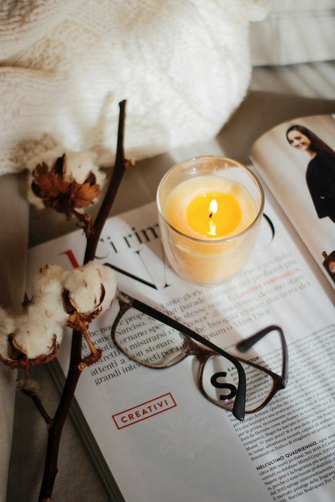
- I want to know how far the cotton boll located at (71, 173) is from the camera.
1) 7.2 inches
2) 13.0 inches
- 2) 13.0 inches
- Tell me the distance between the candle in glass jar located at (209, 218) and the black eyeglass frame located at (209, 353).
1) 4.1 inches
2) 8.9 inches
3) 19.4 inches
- 1) 4.1 inches
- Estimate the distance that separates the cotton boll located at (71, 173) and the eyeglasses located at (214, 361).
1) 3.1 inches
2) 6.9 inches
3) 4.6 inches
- 2) 6.9 inches
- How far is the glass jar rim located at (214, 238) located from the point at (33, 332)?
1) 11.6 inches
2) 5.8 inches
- 2) 5.8 inches
